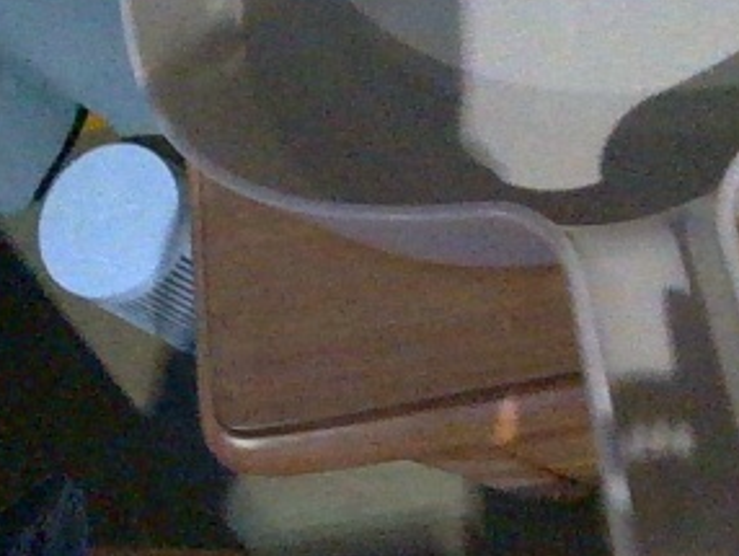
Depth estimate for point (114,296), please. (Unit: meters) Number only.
0.672
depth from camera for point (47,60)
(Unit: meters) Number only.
0.708
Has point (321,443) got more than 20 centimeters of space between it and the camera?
Yes
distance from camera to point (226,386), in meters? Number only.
0.281
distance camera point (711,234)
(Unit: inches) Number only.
7.1
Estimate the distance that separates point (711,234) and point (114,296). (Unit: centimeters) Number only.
54.1
